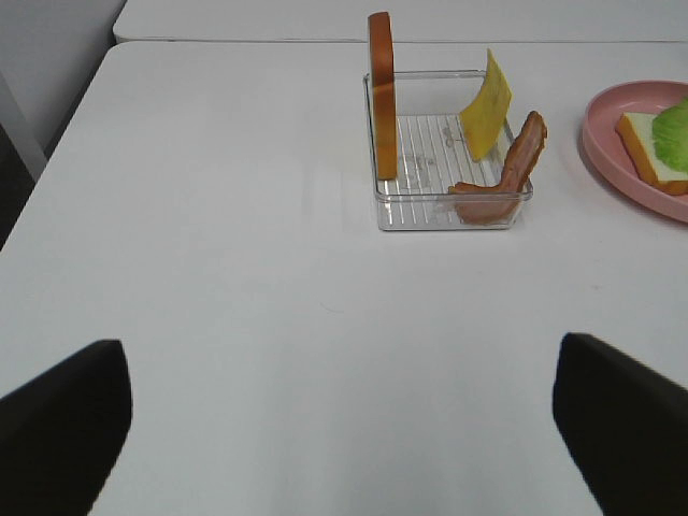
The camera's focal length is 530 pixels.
Question: Let me know how far beyond point x=552, y=488 point x=149, y=170 sits along the viewing direction.
Options: 0.191 metres | 0.115 metres
Answer: 0.191 metres

Question: Less than 0.77 metres from the camera: is that where point x=372, y=400 is?
Options: Yes | No
Answer: Yes

Question: Which is nearer to the camera, would you say: point x=450, y=44 or point x=426, y=500?
Options: point x=450, y=44 | point x=426, y=500
Answer: point x=426, y=500

